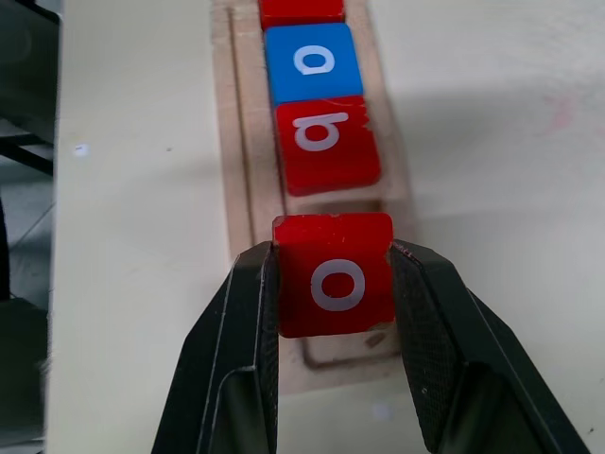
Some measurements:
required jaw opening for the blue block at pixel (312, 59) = 32 mm
